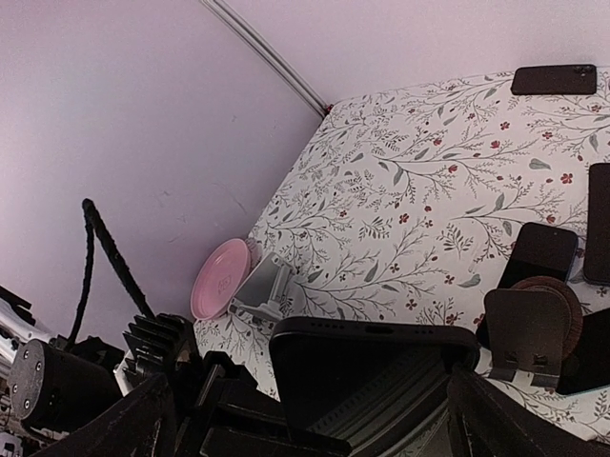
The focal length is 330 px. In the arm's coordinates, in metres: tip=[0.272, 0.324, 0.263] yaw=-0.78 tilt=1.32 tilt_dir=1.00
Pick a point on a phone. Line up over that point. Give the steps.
Phone: at (545, 248)
Going straight down, the gripper lands at: (362, 406)
Offset right in the image ≈ 0.120 m
Offset up in the image ≈ 0.148 m
Image right, in the arm's axes = (cos(yaw), sin(yaw)) = (cos(-0.78), sin(-0.78)) = (0.711, -0.703)
Image up, in the arm's axes = (-sin(yaw), cos(yaw)) = (0.703, 0.711)
Move = offset right × image right + offset up × image up = 0.120 × (0.711, -0.703) + 0.148 × (0.703, 0.711) = (0.189, 0.021) m
Target = tip + move = (0.272, 0.324) + (0.189, 0.021) = (0.461, 0.345) m
Distance to move = √(0.189² + 0.021²) = 0.190 m
Lined up to begin with (within 0.02 m)? 0.190 ≥ 0.02, so no
